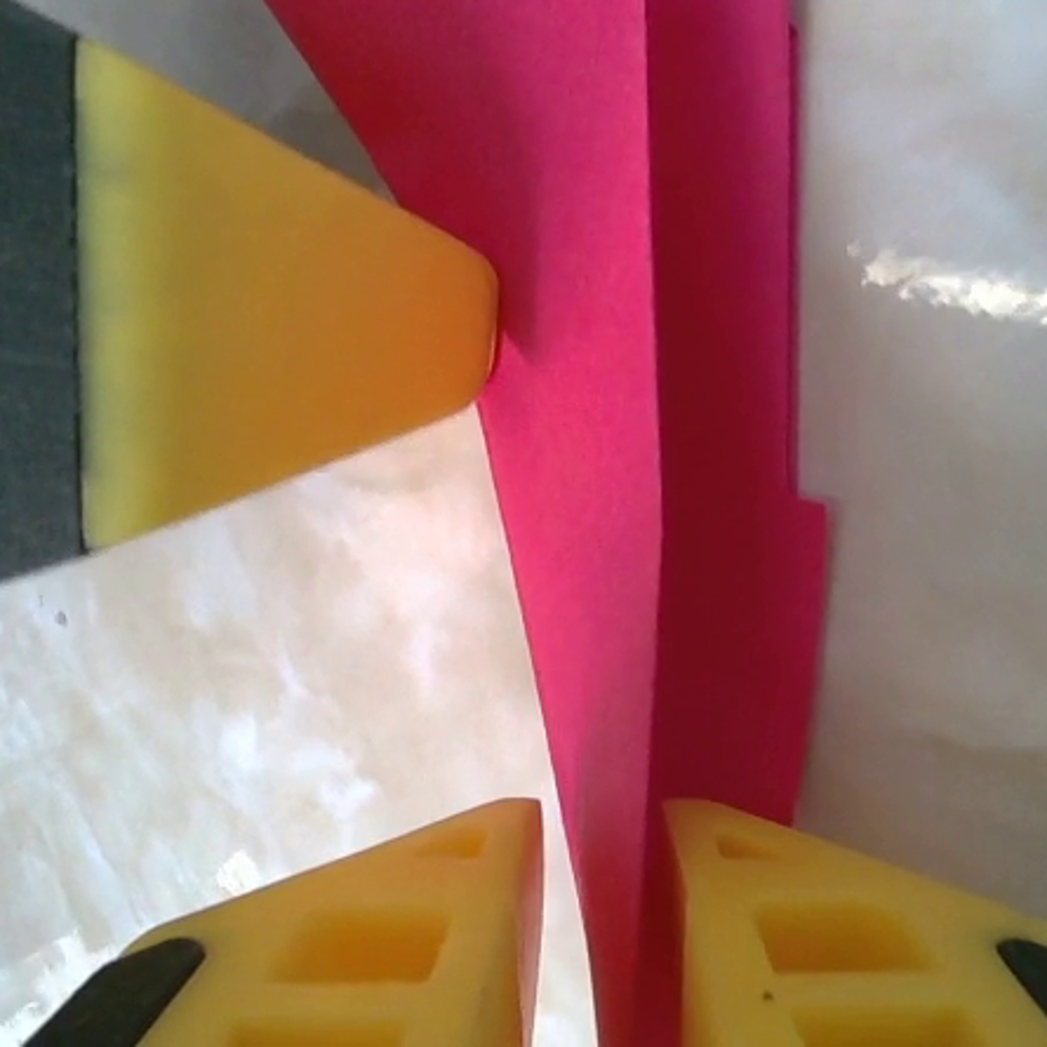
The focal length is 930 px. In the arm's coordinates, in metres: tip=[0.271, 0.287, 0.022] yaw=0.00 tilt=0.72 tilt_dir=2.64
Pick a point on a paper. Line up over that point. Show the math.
Paper: pixel (594, 389)
Spot straight below the gripper: (620, 831)
Error right in the image ≈ -0.007 m
Error up in the image ≈ 0.045 m
Image right, in the arm's axes = (cos(yaw), sin(yaw)) = (cos(0.00), sin(0.00)) = (1.000, 0.000)
Image up, in the arm's axes = (-sin(yaw), cos(yaw)) = (0.000, 1.000)
Move = error right × image right + error up × image up = -0.007 × (1.000, 0.000) + 0.045 × (0.000, 1.000) = (-0.007, 0.045) m
Target = tip + move = (0.271, 0.287) + (-0.007, 0.045) = (0.264, 0.332) m
Distance to move = √((-0.007)² + 0.045²) = 0.046 m
Lined up before the move (within 0.02 m)? 0.046 ≥ 0.02, so no
